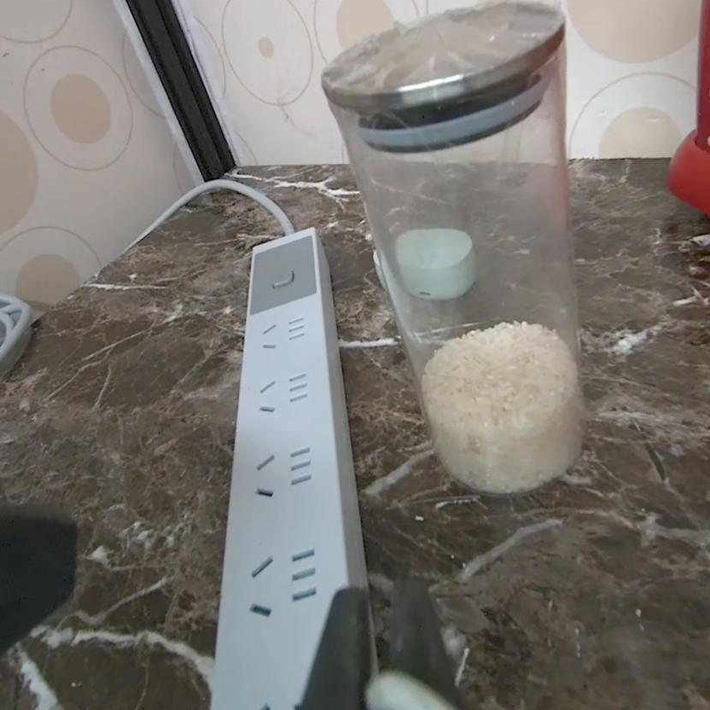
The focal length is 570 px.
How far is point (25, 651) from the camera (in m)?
0.222
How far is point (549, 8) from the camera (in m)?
0.155
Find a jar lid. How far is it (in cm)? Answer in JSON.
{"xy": [465, 50], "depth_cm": 14.5}
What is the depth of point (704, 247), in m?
0.308
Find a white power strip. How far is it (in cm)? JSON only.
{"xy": [294, 559], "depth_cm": 19.0}
